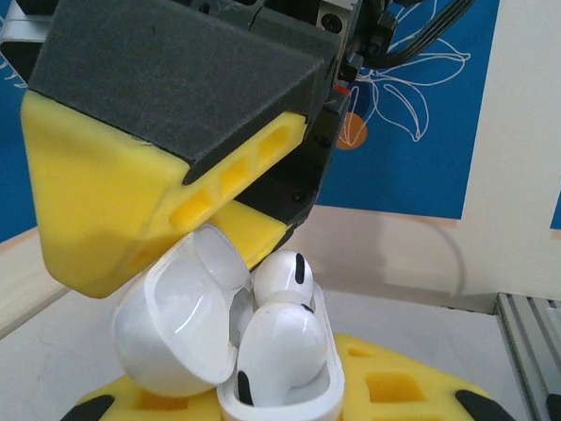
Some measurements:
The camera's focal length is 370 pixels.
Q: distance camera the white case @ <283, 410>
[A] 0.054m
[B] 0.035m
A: [A]
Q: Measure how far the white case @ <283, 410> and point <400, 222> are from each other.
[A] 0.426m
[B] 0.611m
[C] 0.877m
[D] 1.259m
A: [B]
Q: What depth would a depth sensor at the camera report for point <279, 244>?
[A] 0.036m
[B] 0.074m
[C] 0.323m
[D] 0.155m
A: [D]
